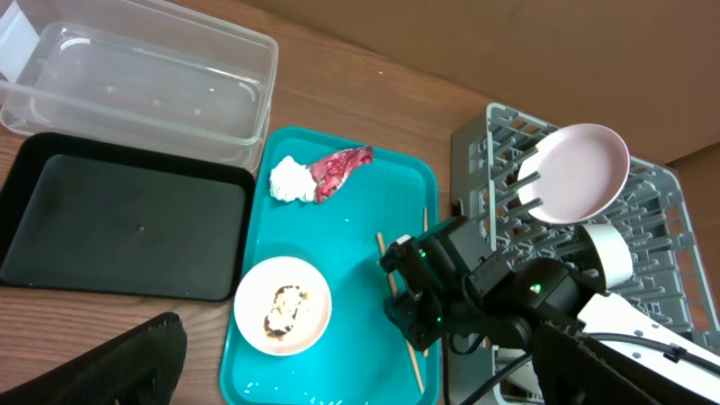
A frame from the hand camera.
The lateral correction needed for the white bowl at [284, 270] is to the left.
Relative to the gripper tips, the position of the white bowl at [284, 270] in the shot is higher.
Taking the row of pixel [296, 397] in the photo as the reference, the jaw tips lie above it.
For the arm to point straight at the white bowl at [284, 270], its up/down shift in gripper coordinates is 22.2 cm down.
